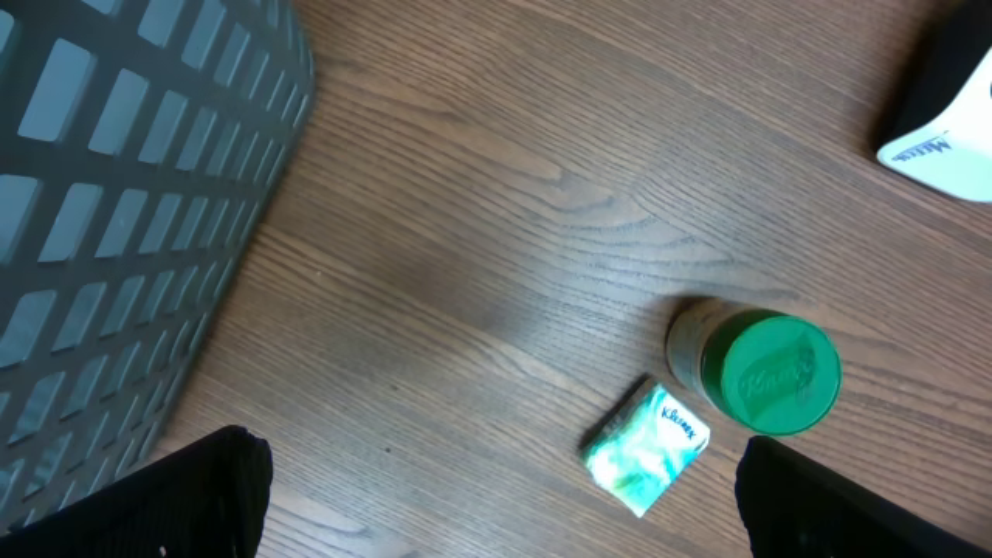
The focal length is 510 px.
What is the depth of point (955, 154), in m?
0.297
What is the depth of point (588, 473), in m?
0.353
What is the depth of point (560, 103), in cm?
33.5
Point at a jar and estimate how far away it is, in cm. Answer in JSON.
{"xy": [752, 357], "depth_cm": 26.3}
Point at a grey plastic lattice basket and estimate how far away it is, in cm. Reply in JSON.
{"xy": [157, 87], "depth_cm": 16.1}
